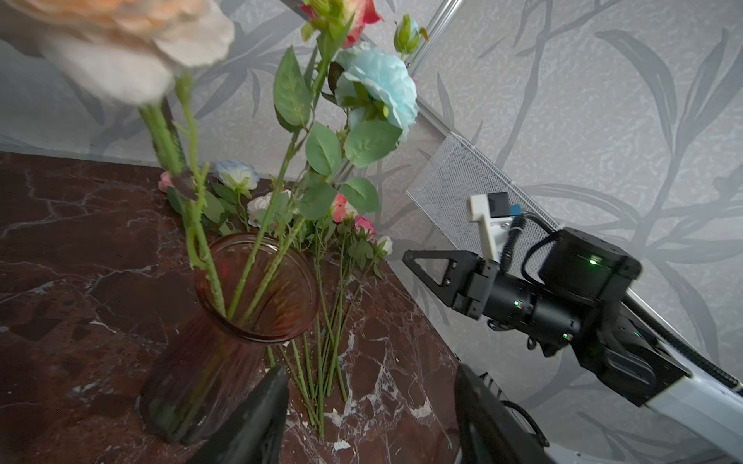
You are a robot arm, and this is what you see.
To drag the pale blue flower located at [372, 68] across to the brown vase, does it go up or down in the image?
down

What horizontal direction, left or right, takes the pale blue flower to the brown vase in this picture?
left

